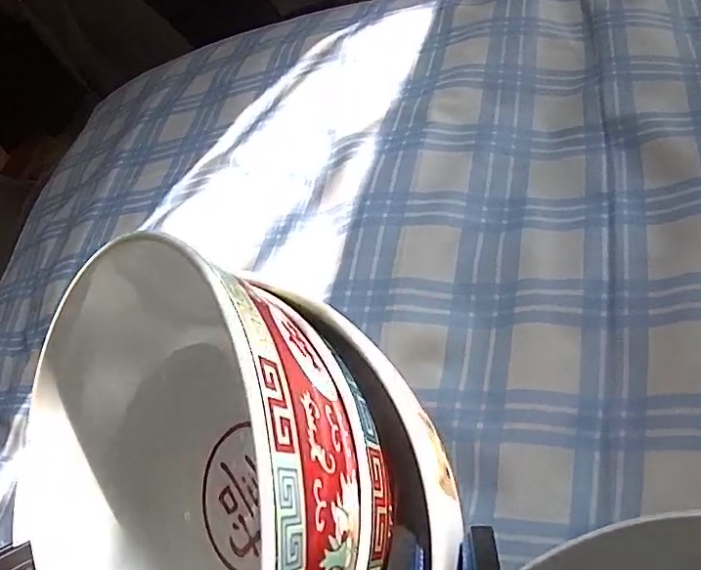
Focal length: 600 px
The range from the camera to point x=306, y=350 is 11.0 centimeters.
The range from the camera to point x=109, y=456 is 16.2 centimeters.
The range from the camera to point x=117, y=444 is 16.2 centimeters.
